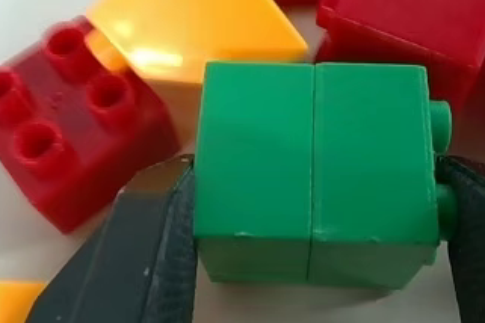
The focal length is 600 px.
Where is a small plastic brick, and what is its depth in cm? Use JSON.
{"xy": [313, 175], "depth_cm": 9.6}
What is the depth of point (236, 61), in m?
0.108
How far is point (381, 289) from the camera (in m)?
0.108
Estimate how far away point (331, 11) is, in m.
0.108
